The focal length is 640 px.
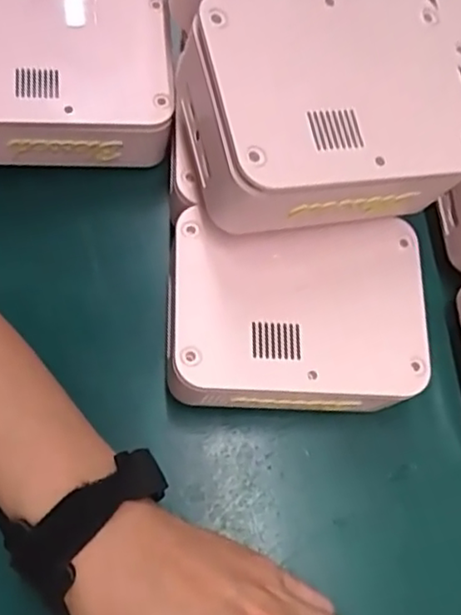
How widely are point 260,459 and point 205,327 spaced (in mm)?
88

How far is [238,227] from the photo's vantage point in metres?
0.312

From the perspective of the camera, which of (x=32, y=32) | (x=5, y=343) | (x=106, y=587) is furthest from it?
(x=32, y=32)

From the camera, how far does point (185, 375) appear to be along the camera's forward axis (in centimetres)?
30.6

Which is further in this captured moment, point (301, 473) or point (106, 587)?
point (301, 473)

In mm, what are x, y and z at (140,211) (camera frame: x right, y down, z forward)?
(-58, -59, 405)

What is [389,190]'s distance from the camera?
0.310 meters

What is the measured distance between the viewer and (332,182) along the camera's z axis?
289 millimetres

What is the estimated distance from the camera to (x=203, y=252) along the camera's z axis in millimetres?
329

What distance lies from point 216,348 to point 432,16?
19.2 cm

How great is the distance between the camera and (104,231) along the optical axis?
1.344 ft

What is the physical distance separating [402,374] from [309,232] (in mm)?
84

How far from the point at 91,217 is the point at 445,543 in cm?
28.1

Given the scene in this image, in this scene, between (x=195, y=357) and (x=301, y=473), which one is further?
(x=301, y=473)

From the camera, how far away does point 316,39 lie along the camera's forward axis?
310mm

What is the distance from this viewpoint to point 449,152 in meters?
0.312

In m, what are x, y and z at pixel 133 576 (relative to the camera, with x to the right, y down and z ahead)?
(-0.039, 0.109, 0.249)

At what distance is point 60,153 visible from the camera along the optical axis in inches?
14.99

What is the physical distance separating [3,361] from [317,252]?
165mm

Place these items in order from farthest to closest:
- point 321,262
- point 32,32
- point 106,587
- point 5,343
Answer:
point 32,32, point 321,262, point 5,343, point 106,587

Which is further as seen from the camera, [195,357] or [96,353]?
[96,353]

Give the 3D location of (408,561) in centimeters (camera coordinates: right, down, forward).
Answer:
(9.3, 13.4, 33.9)

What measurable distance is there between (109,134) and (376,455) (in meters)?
0.233
